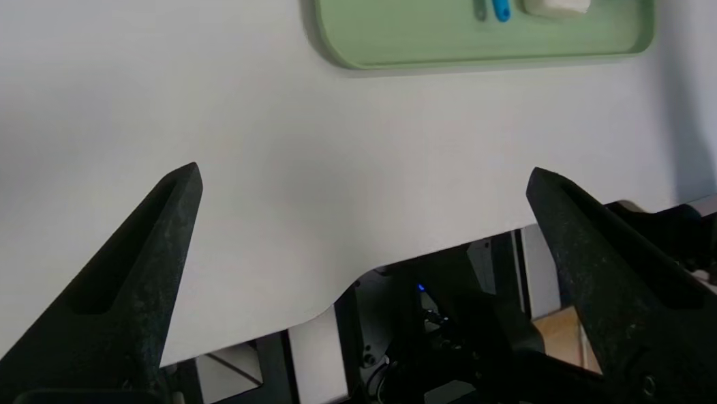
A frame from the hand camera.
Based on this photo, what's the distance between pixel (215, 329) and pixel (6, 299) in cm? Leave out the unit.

11

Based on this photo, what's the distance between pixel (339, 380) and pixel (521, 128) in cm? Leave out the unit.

29

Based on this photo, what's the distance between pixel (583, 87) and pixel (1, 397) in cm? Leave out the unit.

48

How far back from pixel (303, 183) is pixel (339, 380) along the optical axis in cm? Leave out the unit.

13

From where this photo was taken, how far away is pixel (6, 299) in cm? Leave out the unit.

22

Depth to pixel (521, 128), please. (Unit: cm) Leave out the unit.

39

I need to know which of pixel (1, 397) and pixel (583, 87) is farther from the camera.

pixel (583, 87)

